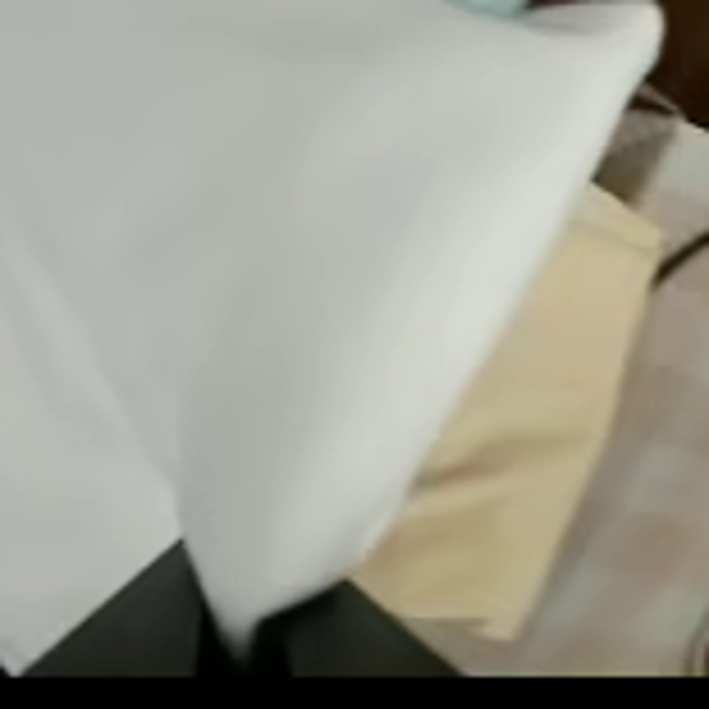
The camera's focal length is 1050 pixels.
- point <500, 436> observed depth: 46.2 centimetres
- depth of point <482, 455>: 46.3 centimetres
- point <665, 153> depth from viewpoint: 45.3 centimetres
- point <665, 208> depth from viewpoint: 46.2 centimetres
